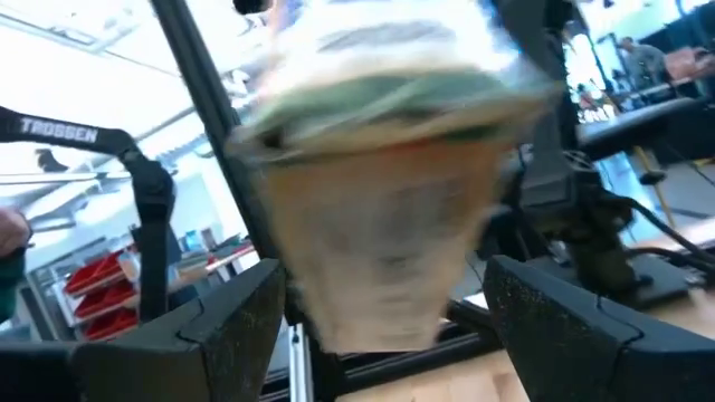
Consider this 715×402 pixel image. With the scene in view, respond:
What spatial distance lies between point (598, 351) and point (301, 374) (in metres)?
0.426

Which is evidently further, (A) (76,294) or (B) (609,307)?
(A) (76,294)

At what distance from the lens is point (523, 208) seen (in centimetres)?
43.4

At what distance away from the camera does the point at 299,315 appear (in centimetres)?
47.1

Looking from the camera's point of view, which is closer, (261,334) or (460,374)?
(261,334)

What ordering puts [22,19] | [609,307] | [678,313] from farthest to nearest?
[22,19] → [678,313] → [609,307]

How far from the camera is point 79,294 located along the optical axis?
2771mm

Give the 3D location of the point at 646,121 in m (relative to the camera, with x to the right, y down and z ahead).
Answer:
(0.664, -0.187, 0.814)

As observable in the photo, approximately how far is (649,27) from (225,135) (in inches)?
159.11

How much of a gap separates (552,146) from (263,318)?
42.4 centimetres

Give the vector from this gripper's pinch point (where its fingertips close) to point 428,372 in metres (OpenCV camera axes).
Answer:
(0.082, 0.191, 0.339)

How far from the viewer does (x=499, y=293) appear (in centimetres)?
9.6

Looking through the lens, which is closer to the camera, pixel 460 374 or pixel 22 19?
pixel 460 374

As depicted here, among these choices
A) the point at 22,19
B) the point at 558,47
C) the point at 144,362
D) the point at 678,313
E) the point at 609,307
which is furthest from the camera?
the point at 22,19

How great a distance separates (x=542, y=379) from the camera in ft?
0.260

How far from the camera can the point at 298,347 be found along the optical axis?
1.491 ft

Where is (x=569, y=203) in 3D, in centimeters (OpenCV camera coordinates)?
(23.4, 0.0, 39.2)

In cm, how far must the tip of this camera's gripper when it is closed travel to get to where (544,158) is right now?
38.0

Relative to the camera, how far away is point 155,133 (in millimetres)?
3367

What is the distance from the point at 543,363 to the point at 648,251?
49.9 cm

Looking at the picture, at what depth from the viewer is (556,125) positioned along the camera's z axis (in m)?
0.420

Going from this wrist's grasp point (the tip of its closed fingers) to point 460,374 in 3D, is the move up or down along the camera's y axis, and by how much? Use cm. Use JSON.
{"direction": "down", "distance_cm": 17.9}

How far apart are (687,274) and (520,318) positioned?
0.442 metres

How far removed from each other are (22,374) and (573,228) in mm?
471

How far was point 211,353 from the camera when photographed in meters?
0.063

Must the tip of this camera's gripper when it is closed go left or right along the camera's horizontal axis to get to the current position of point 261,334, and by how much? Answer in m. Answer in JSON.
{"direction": "left", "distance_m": 0.033}

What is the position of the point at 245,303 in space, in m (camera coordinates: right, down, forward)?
(-0.023, 0.021, 0.076)
